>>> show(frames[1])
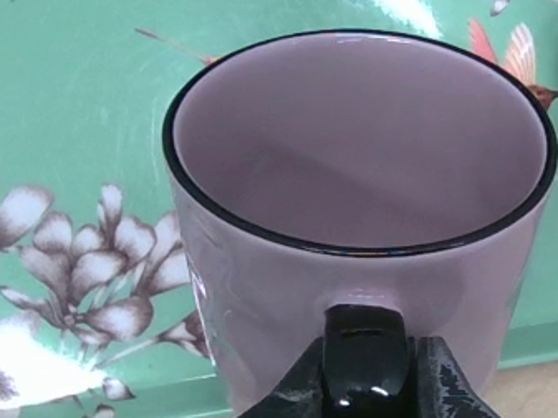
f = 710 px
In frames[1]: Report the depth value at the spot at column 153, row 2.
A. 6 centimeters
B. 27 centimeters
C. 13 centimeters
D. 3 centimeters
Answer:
B.
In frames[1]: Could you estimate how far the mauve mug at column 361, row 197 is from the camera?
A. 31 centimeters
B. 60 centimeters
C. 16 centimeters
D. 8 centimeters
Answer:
C.
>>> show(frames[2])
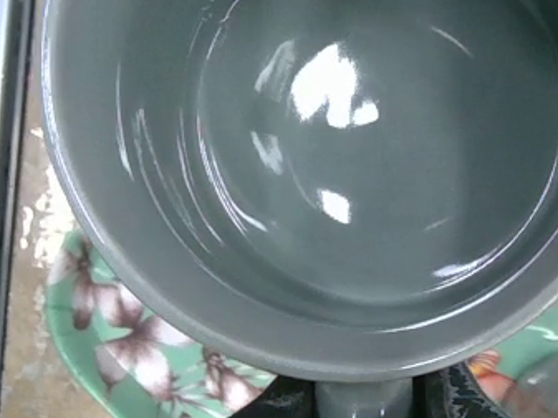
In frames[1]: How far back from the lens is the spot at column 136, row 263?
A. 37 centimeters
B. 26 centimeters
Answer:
B.
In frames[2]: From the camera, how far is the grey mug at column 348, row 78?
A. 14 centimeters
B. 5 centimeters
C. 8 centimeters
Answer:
A.
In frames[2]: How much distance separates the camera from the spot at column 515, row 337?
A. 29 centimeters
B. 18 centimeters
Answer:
A.
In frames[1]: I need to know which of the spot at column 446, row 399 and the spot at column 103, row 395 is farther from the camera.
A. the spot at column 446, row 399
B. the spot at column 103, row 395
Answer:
B.
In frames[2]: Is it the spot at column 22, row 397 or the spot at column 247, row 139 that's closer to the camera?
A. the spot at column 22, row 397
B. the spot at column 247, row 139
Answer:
B.
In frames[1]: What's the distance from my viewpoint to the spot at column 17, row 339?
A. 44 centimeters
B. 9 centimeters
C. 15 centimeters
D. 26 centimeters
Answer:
D.
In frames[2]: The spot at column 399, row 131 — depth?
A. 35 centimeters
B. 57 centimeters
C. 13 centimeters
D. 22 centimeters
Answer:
C.
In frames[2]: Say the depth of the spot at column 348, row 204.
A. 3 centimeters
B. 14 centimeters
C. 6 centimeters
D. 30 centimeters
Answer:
B.
